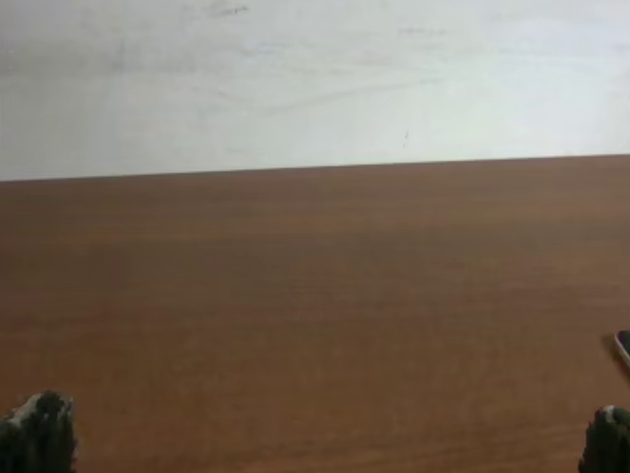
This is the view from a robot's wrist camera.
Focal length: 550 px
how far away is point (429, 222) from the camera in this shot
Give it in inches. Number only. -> 20.1
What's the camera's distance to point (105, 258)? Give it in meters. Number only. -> 0.476
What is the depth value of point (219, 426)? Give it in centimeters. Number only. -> 31.4
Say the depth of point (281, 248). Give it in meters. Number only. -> 0.480
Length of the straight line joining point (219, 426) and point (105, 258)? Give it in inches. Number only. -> 8.7
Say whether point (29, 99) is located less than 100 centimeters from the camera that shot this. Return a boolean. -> True
